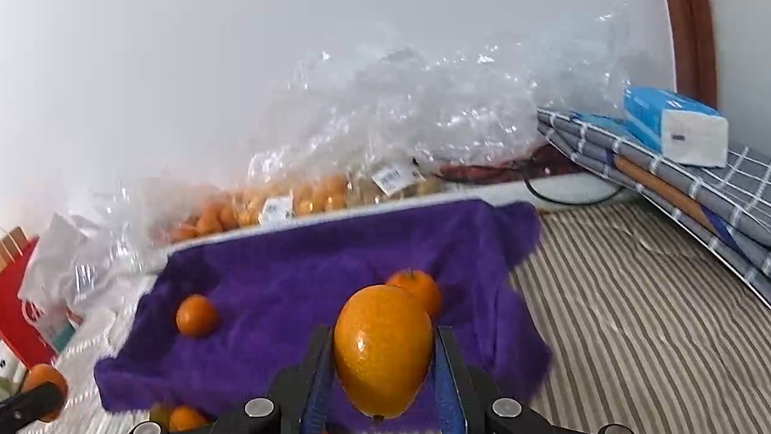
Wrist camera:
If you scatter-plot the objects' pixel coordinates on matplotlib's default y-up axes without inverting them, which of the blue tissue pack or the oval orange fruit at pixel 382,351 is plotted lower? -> the blue tissue pack
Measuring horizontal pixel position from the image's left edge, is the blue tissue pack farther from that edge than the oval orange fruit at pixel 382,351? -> yes
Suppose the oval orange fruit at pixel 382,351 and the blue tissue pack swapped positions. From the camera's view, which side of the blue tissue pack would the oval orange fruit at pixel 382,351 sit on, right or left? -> right
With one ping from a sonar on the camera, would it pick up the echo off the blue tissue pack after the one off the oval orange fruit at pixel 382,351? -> yes
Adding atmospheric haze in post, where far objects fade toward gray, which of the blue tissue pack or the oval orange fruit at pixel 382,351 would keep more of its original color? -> the oval orange fruit
